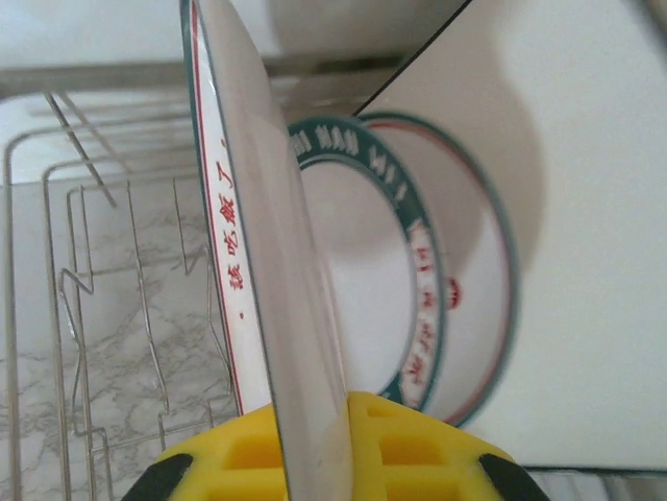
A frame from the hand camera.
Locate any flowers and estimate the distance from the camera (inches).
no flowers in this image
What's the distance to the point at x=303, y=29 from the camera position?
about 9.0in
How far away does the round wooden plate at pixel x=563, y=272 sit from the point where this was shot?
not in view
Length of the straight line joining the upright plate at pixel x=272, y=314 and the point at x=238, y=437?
about 1.1in
